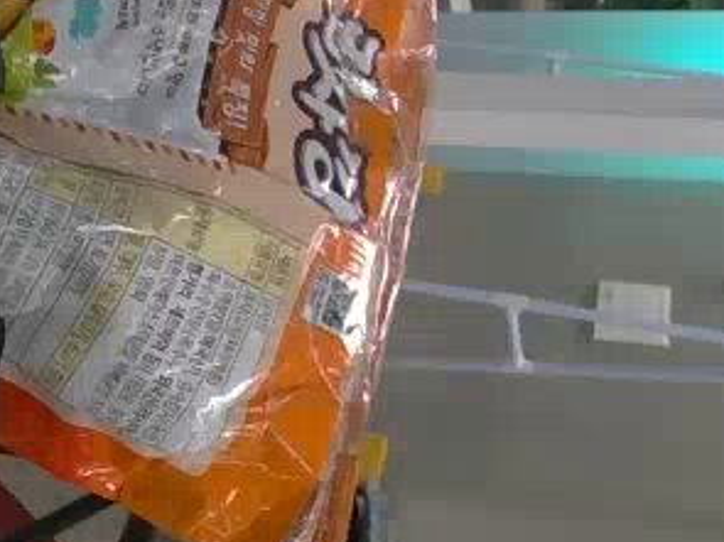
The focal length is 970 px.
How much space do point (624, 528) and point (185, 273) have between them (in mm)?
1445

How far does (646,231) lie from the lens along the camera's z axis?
1739 millimetres

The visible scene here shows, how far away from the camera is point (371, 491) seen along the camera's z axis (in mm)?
1505

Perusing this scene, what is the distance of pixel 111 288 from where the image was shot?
159 millimetres

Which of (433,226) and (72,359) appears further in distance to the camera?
(433,226)

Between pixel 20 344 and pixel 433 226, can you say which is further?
pixel 433 226

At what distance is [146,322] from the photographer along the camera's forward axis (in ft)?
0.529

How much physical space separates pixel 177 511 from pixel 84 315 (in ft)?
0.126

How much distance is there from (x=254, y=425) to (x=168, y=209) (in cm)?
4.1

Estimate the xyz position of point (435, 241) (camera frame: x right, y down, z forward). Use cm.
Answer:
(13.7, -5.8, 183.2)

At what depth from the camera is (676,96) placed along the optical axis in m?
0.245

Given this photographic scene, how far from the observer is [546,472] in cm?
151.9

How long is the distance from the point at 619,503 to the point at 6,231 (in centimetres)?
143.2

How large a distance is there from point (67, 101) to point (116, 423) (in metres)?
0.055

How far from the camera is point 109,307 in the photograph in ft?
0.522

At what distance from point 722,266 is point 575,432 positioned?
39.8 centimetres

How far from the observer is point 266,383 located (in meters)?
0.172

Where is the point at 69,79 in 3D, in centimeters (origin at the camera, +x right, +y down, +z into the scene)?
(-5.0, -3.3, 16.3)

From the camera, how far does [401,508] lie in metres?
1.600

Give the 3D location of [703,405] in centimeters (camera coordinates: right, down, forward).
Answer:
(52.3, 20.6, 151.3)
